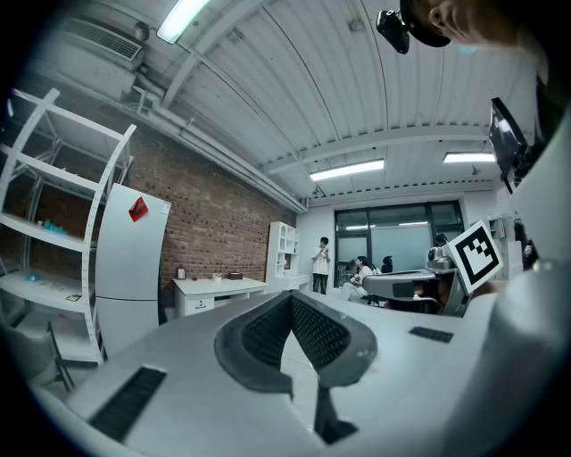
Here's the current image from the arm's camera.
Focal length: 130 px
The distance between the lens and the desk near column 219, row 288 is 1.37 m.
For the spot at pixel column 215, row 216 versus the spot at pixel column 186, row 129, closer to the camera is the spot at pixel column 186, row 129.
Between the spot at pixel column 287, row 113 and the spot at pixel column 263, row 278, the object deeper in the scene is the spot at pixel column 263, row 278.
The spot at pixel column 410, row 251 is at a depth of 2.51 m.
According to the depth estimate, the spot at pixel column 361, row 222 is 3.32 m from the camera.
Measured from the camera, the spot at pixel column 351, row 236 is 3.39 m away.
